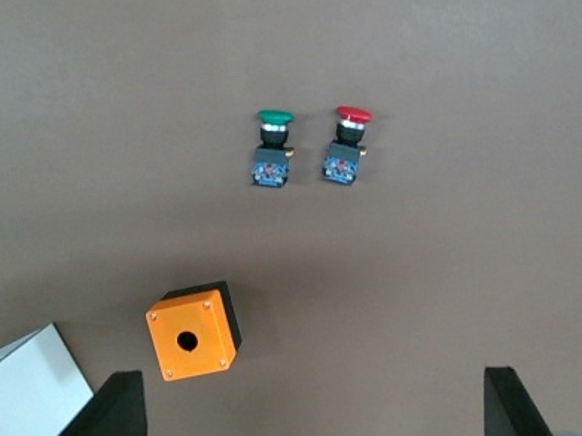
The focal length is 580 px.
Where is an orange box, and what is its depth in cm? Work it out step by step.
Location: (192, 323)
Edges: (153, 341), (235, 321)
Apparent size = √((235 − 153)² + (341 − 321)²) = 84 px
Real size ≈ 8.7 cm
Distance from the camera = focal length × real size / apparent size = 580 × 8.7 / 84 = 60.1 cm
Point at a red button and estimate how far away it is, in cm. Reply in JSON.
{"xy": [357, 115], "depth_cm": 59.9}
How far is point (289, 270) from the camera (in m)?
0.649
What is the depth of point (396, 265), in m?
0.644
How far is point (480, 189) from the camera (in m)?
0.629
